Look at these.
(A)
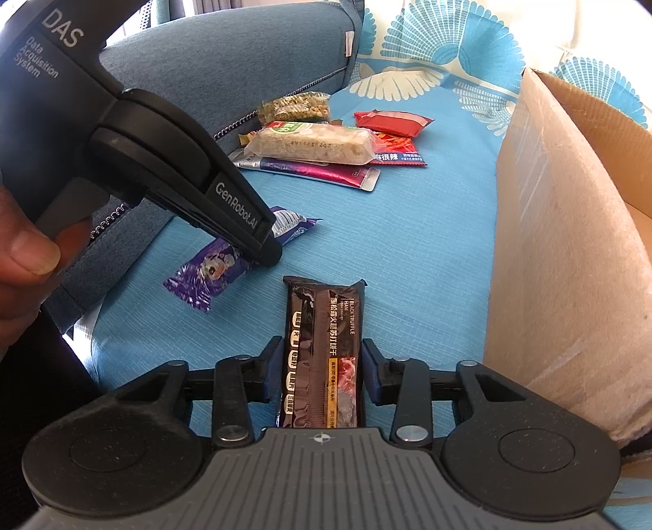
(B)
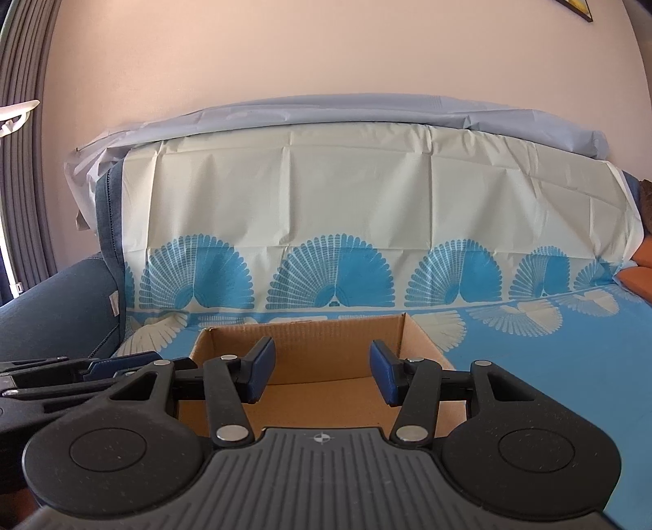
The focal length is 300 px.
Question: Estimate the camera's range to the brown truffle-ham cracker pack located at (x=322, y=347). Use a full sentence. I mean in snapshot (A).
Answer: The estimated depth of the brown truffle-ham cracker pack located at (x=322, y=347) from the camera is 5.2 inches.

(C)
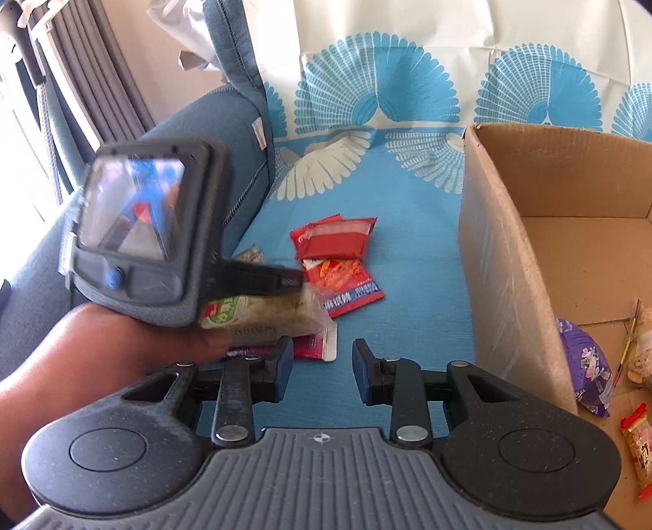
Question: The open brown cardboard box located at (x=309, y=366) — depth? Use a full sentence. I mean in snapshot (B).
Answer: The depth of the open brown cardboard box located at (x=309, y=366) is 16.2 inches.

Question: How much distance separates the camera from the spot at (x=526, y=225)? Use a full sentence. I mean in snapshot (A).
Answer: The camera sees the spot at (x=526, y=225) at a depth of 6.0 inches.

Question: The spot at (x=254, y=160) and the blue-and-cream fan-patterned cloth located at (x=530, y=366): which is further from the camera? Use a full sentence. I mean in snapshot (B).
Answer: Of the spot at (x=254, y=160) and the blue-and-cream fan-patterned cloth located at (x=530, y=366), the more remote from the camera is the spot at (x=254, y=160).

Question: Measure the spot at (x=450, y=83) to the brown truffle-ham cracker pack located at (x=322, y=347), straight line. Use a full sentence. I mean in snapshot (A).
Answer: The segment joining the spot at (x=450, y=83) and the brown truffle-ham cracker pack located at (x=322, y=347) has a length of 19.9 inches.

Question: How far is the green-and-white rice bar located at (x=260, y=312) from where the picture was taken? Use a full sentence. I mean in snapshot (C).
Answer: The green-and-white rice bar located at (x=260, y=312) has a depth from the camera of 8.9 inches.

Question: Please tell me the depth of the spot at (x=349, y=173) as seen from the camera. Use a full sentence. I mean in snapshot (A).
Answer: Along the camera's viewing axis, the spot at (x=349, y=173) is 10.6 inches out.

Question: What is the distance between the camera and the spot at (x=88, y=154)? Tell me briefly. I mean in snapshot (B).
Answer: The depth of the spot at (x=88, y=154) is 23.9 inches.

